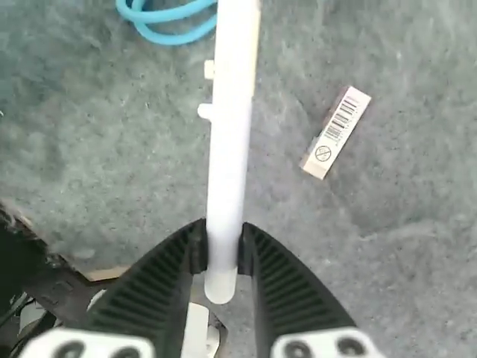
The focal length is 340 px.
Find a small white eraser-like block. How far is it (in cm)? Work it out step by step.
Location: (341, 119)
Endpoints: (310, 173), (359, 91)
Apparent span = √((359 − 310)² + (173 − 91)²) = 96 px
True span ≈ 5.7 cm
Depth = focal length × true span ÷ apparent span = 340 × 5.7 ÷ 96 = 20.2 cm
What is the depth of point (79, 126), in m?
0.214
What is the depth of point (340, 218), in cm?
24.1
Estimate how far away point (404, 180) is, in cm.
23.6
